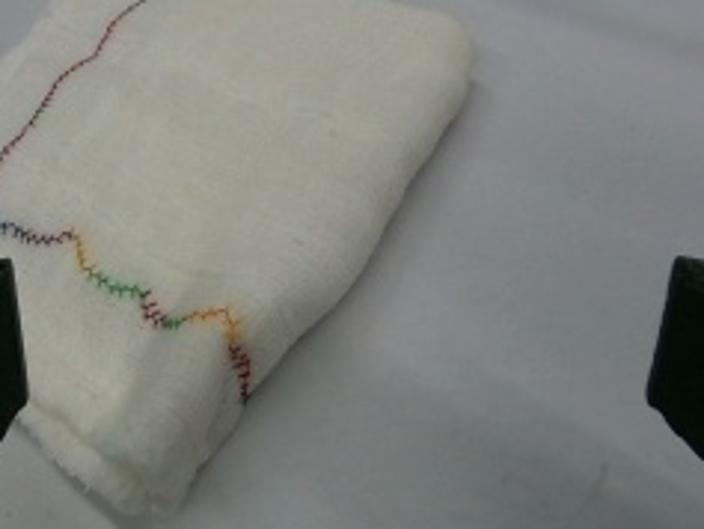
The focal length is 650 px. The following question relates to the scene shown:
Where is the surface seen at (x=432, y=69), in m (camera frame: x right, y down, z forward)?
(0.020, -0.049, 0.164)

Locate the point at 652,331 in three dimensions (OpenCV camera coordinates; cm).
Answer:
(6.1, 1.3, 14.1)

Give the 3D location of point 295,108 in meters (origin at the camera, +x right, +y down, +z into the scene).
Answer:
(-0.014, -0.039, 0.160)

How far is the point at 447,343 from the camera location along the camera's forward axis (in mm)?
142

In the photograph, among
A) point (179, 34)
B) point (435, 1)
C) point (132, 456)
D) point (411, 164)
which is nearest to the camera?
point (132, 456)

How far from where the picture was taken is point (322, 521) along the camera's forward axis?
0.408 ft

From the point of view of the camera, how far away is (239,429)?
13.4 centimetres

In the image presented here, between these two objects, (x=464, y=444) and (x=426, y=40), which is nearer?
(x=464, y=444)

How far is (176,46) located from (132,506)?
0.122 metres

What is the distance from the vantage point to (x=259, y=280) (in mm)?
129

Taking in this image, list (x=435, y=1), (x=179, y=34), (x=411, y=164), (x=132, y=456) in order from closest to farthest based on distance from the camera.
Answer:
1. (x=132, y=456)
2. (x=411, y=164)
3. (x=179, y=34)
4. (x=435, y=1)

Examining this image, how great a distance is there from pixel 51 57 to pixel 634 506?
184 millimetres

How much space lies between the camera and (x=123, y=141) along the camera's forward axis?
0.160 meters

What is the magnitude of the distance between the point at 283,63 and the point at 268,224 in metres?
0.052

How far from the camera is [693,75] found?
0.586 feet

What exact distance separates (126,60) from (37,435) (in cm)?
10.5

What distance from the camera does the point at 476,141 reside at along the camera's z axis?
17.2 centimetres

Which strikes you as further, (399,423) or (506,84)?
(506,84)

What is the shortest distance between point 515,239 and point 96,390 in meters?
0.099

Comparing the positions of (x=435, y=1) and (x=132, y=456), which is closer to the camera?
(x=132, y=456)

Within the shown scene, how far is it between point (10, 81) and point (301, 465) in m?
0.140

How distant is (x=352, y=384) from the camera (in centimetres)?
13.8

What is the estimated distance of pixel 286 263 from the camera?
0.434ft
